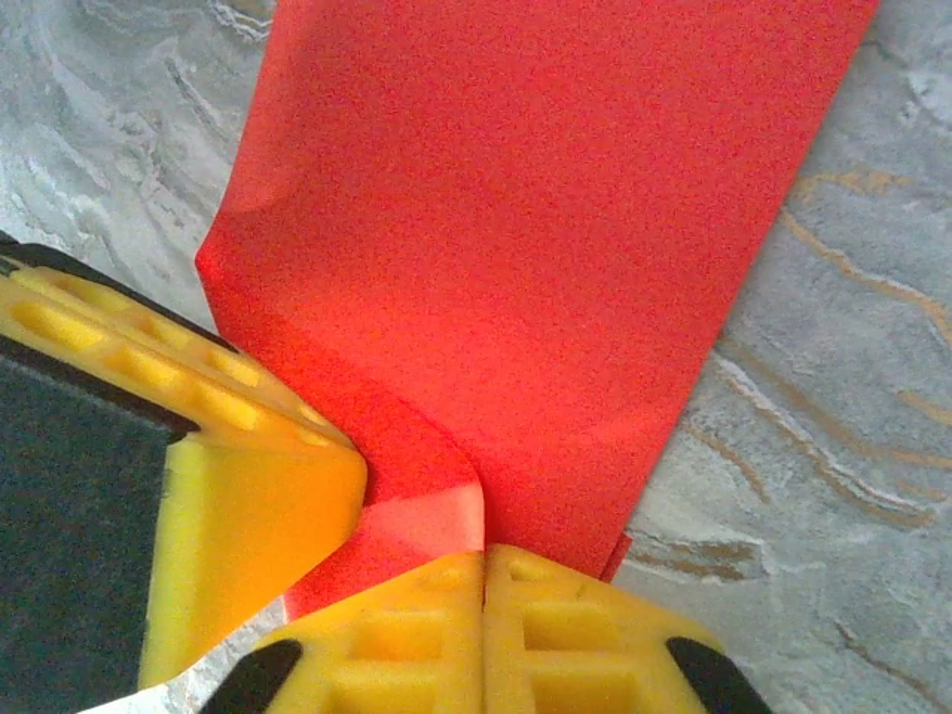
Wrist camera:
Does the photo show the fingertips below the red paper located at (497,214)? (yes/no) Yes.
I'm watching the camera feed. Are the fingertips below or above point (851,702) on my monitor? Above.
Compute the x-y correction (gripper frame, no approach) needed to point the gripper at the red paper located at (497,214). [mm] Right: 2 millimetres, up: 53 millimetres.
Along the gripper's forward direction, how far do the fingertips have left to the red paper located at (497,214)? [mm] 24 millimetres.
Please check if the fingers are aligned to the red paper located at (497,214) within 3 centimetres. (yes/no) No.
